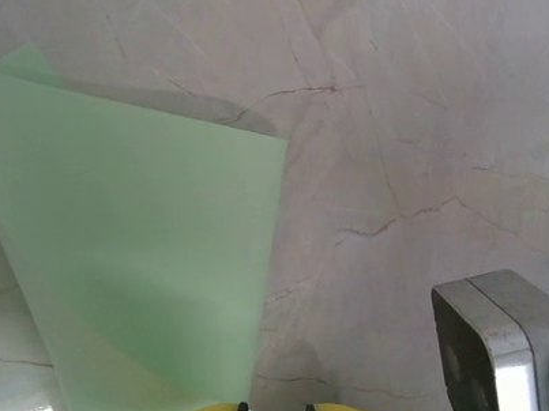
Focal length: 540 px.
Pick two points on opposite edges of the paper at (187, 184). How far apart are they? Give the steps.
Real size ≈ 7.7 cm
Opposite edges: (9, 258), (285, 144)
Size in the image = √((285 − 9)² + (258 − 144)²) = 299 px
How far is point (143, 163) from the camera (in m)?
0.13
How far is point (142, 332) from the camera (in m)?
0.13
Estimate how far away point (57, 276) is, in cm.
11.8
